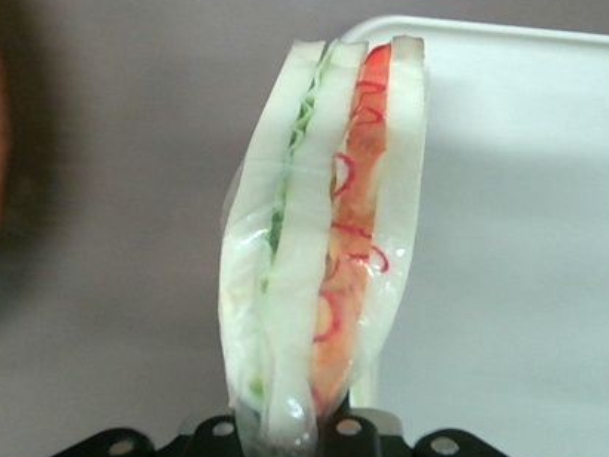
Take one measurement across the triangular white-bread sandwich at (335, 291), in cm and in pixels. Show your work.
Physical size ~ 4.5 cm
Edge pixels: (220, 275), (400, 301)
Size in pixels = sqrt((400 - 220)**2 + (301 - 275)**2) = 182 px
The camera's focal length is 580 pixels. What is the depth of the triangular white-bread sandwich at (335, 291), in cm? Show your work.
Distance from the camera = focal length * physical size / size in pixels = 580 * 4.5 / 182 = 14.3 cm
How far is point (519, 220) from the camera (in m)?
0.288
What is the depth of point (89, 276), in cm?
31.3
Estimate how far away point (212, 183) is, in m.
0.295
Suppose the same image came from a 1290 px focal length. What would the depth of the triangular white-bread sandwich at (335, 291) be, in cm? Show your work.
Distance from the camera = focal length * physical size / size in pixels = 1290 * 4.5 / 182 = 31.9 cm
